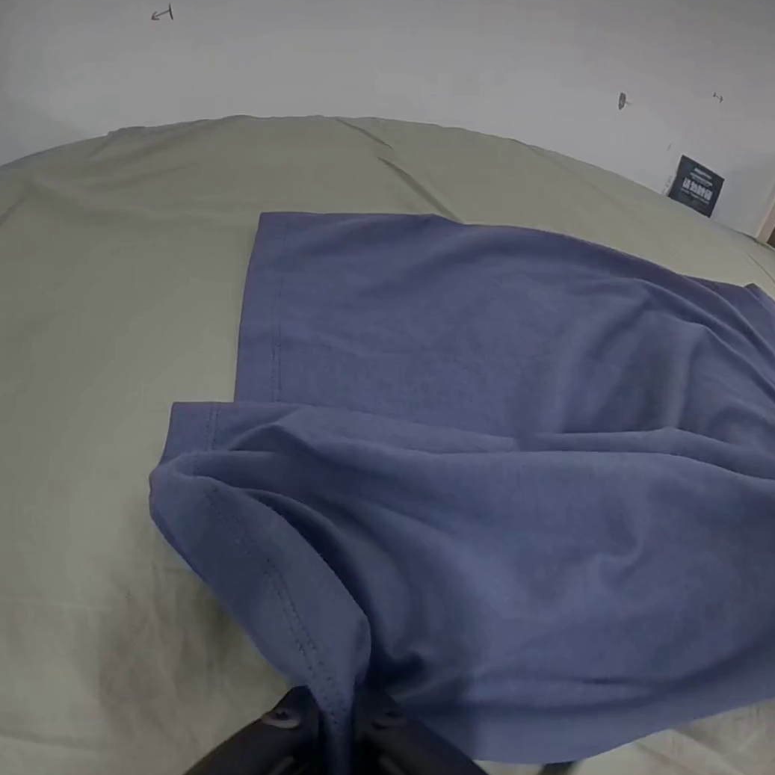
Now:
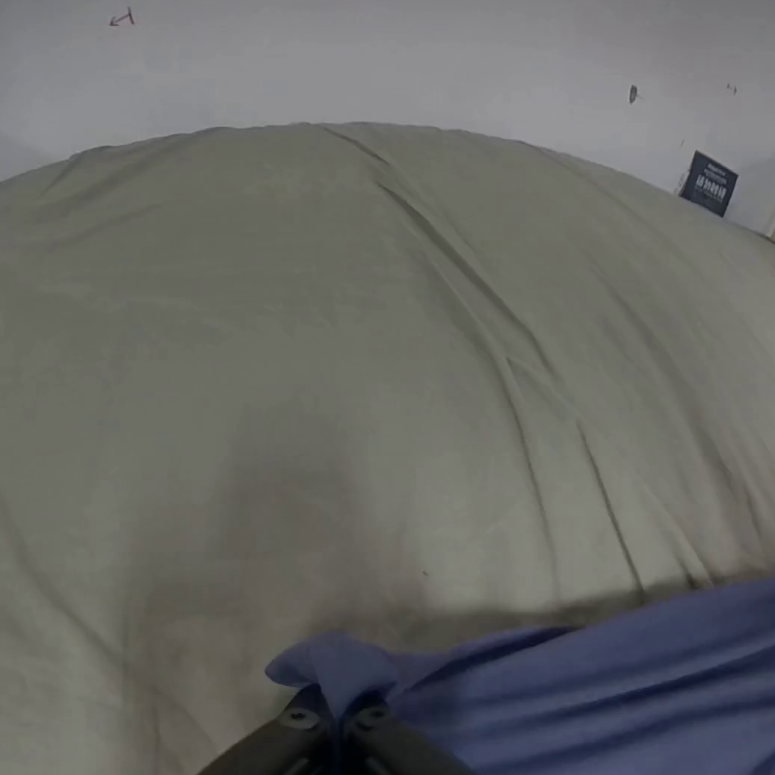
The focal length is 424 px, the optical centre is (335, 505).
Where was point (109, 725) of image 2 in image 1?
[136, 448]
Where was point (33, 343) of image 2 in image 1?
[95, 241]
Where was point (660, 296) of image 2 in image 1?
[617, 248]
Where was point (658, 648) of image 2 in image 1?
[602, 433]
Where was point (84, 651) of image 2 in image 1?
[125, 401]
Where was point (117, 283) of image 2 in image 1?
[167, 207]
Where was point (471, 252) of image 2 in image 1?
[452, 203]
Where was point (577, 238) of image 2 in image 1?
[547, 205]
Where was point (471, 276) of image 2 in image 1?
[450, 215]
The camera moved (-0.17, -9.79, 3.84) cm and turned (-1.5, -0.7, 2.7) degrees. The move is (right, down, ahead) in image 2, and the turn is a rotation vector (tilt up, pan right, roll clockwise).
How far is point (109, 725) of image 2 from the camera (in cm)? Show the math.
In image 1: (136, 448)
Lens distortion: too large to triangulate
Depth ≈ 11.9 cm
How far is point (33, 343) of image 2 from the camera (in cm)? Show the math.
In image 1: (95, 241)
Lens distortion: too large to triangulate
Depth ≈ 20.7 cm
